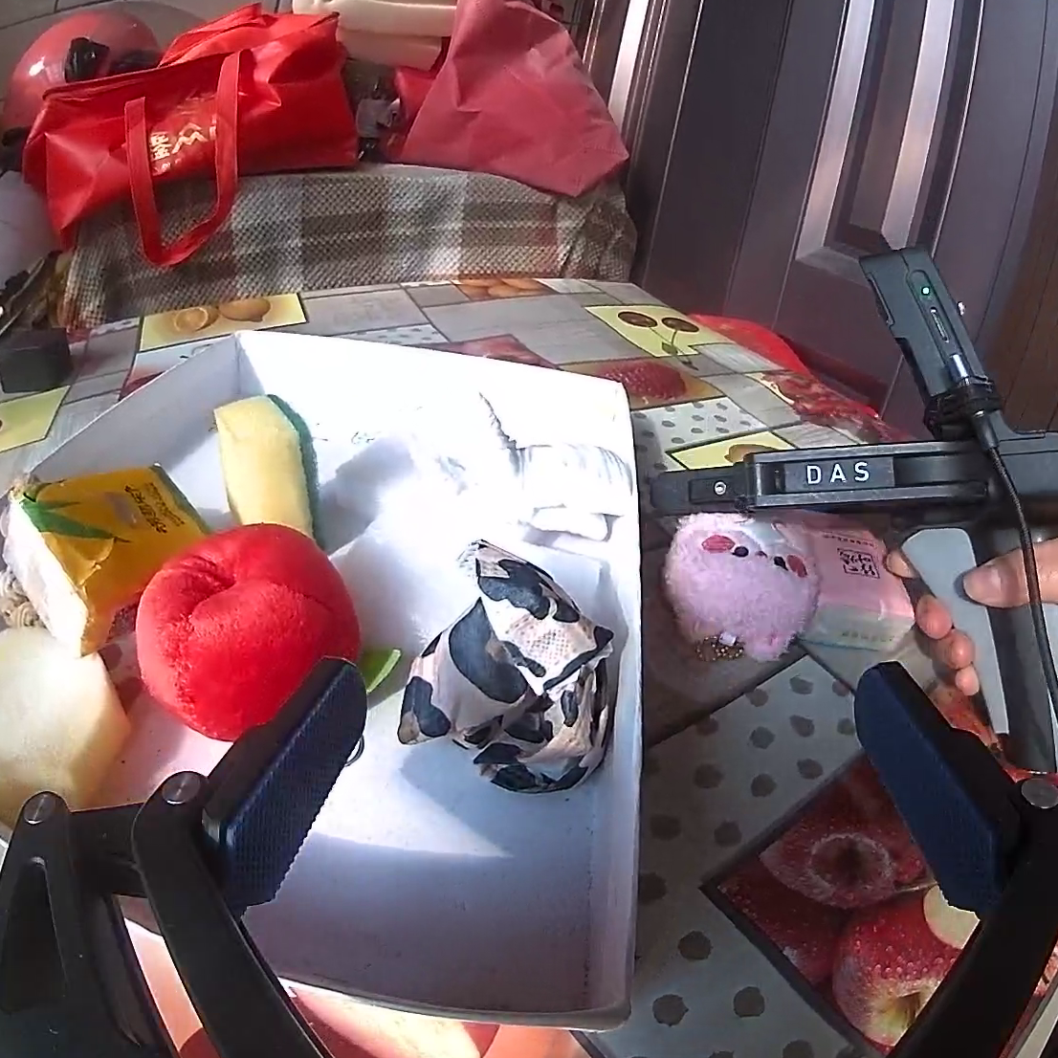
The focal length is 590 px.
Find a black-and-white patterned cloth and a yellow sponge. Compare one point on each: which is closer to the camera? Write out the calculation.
Black-and-white patterned cloth: pixel (519, 681), depth ≈ 14.8 cm
Yellow sponge: pixel (264, 444), depth ≈ 18.4 cm
Depths: 14.8 < 18.4
Answer: black-and-white patterned cloth
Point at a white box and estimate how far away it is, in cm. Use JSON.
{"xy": [434, 888], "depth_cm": 12.6}
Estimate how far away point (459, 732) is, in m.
0.15
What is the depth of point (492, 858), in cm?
13.8
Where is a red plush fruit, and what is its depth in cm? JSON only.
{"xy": [232, 625], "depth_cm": 12.7}
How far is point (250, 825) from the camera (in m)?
0.06
